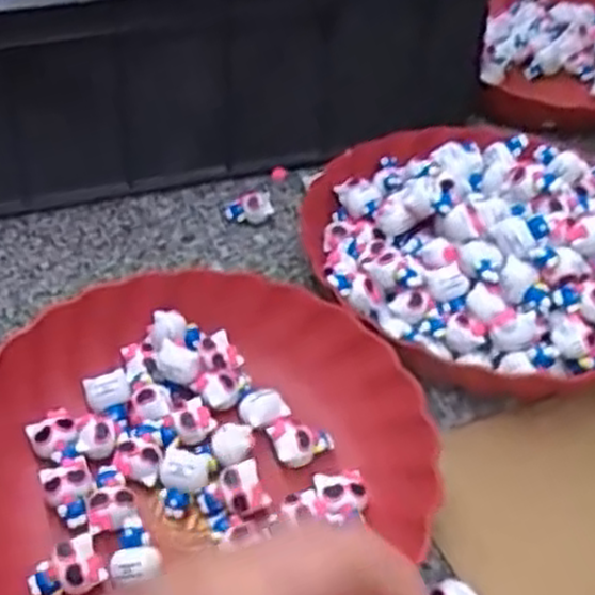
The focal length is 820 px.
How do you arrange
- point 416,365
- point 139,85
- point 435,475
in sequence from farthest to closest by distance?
point 139,85 > point 416,365 > point 435,475

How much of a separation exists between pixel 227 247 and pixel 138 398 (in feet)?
0.565

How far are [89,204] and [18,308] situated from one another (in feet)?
0.389

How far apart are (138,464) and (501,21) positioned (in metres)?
0.588

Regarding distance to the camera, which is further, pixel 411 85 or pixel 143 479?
pixel 411 85

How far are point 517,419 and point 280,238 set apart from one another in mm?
215

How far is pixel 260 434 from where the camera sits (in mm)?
473

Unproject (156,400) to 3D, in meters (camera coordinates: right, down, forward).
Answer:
(-0.081, 0.059, 0.468)

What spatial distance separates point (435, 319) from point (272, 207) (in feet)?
0.569

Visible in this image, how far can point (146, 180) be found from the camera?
0.644 meters

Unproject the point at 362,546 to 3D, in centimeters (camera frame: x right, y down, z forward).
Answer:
(2.1, 8.2, 27.9)

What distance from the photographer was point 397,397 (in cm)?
46.8

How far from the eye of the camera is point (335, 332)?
19.40 inches

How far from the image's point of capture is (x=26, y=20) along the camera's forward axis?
1.669 ft

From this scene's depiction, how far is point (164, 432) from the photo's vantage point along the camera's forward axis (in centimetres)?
46.1

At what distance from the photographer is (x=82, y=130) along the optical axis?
0.598 metres

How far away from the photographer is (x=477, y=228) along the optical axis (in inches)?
20.19

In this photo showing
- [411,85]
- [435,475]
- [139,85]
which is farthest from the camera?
[411,85]

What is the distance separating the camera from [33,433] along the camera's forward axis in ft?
1.492

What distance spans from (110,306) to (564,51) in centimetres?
51.5

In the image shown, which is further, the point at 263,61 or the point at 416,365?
the point at 263,61

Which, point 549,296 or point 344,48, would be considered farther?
point 344,48

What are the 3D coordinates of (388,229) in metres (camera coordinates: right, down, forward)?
(0.058, -0.044, 0.539)
